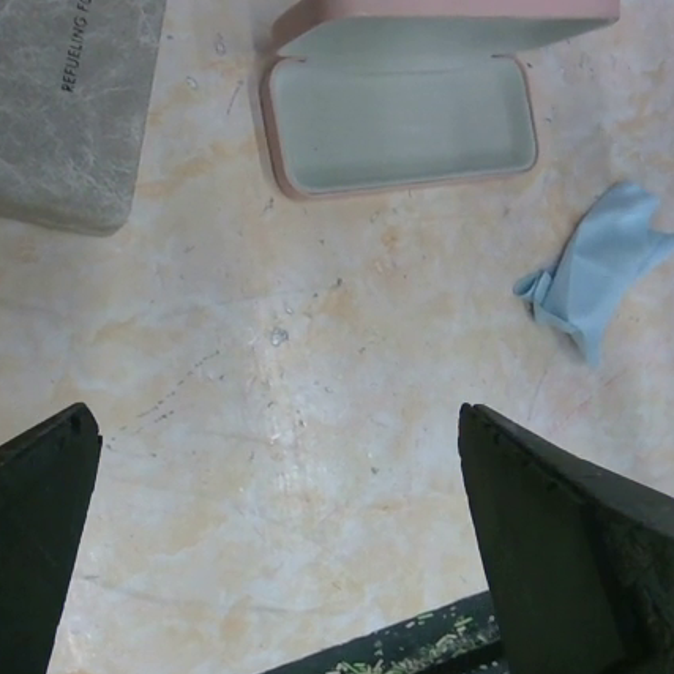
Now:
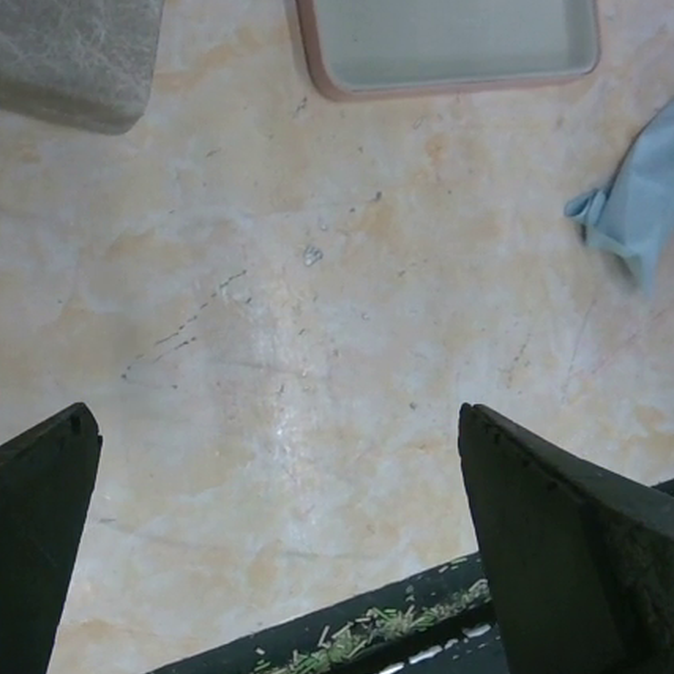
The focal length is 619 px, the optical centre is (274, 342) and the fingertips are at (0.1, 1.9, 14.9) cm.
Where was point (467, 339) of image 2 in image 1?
[425, 409]
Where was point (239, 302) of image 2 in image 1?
[212, 379]
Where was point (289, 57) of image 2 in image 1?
[257, 165]
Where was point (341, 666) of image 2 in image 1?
out of view
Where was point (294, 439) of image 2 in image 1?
[263, 502]
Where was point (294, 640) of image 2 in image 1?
out of view
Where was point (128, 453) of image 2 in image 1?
[112, 515]
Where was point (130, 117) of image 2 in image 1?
[114, 225]
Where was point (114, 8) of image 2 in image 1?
[101, 139]
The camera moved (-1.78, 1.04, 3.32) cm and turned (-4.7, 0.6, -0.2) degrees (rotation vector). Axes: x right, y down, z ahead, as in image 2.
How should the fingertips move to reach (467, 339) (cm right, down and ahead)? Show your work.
In image 1: (425, 409)
Lens distortion: small
Corrected for the turn = (425, 409) rotated by (4.7, -0.6, 0.2) degrees = (417, 358)
Shift in x = 417 - 467 = -50 px
Pixels from centre = 417 - 274 = 143 px
Depth = (focal length * move right - pixels from centre * move ahead) / shift = (619 * (-1.78) - 143 * 3.32) / (-50) = (-1101.82 - 474.76) / (-50) = -1576.58 / (-50) = 31.5 cm
Right of the camera = (x - centre x) * depth / focal length = (467 - 274) * 31.5 / 619 = 9.8 cm
Down from the camera = (y - centre y) * depth / focal length = (339 - 342) * 31.5 / 619 = -0.2 cm
Offset = (right, down, depth) - fingertips = (9.8, -0.2, 31.5) - (0.1, 1.9, 14.9) = (9.7, -2.1, 16.6) cm
Would the fingertips close on that exact spot? no
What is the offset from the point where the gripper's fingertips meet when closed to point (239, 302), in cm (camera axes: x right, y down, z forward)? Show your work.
In image 1: (212, 379)
Lens distortion: small
Corrected for the turn = (212, 379) rotated by (4.7, -0.6, 0.2) degrees = (206, 328)
Shift in x = 206 - 239 = -33 px
Pixels from centre = 206 - 274 = -68 px
Depth = (focal length * move right - pixels from centre * move ahead) / shift = (619 * (-1.78) - (-68) * 3.32) / (-33) = (-1101.82 - (-225.76)) / (-33) = -876.06 / (-33) = 26.5 cm
Right of the camera = (x - centre x) * depth / focal length = (239 - 274) * 26.5 / 619 = -1.5 cm
Down from the camera = (y - centre y) * depth / focal length = (302 - 342) * 26.5 / 619 = -1.7 cm
Offset = (right, down, depth) - fingertips = (-1.5, -1.7, 26.5) - (0.1, 1.9, 14.9) = (-1.6, -3.6, 11.6) cm
Would the fingertips close on that exact spot? no
